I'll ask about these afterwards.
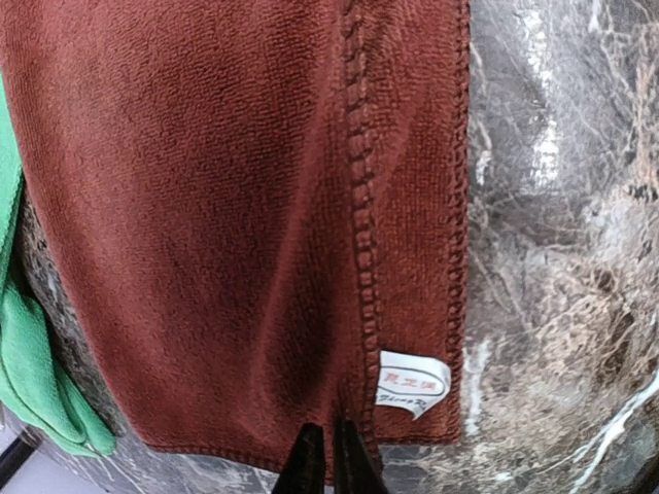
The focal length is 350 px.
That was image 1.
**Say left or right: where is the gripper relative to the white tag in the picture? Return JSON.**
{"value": "left"}

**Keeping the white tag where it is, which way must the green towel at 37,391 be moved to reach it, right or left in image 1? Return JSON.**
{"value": "right"}

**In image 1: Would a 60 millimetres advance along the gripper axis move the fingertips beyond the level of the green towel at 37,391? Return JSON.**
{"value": true}

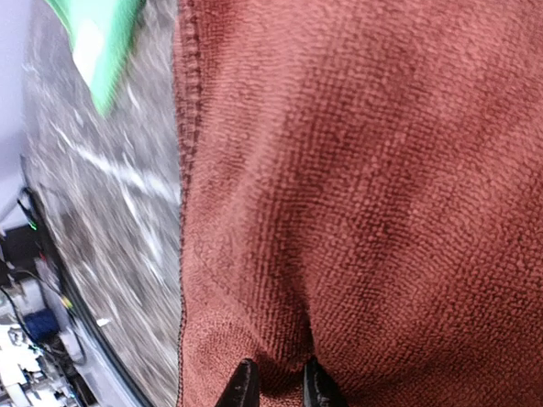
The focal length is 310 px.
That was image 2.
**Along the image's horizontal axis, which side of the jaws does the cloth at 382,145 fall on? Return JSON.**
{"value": "right"}

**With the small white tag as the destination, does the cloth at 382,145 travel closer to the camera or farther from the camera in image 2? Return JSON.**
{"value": "farther"}

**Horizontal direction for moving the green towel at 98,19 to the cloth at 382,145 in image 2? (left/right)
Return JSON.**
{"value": "right"}

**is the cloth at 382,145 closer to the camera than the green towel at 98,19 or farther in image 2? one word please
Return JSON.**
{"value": "closer"}

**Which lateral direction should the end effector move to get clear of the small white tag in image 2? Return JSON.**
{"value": "right"}

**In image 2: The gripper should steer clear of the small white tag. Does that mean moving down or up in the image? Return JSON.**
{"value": "down"}

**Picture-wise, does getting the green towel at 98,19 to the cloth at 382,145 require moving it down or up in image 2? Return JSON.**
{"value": "down"}

